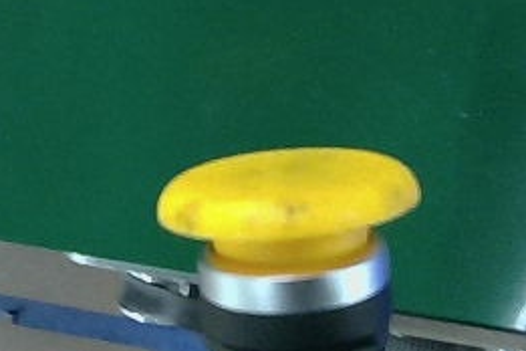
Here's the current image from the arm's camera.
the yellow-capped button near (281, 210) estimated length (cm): 4.3
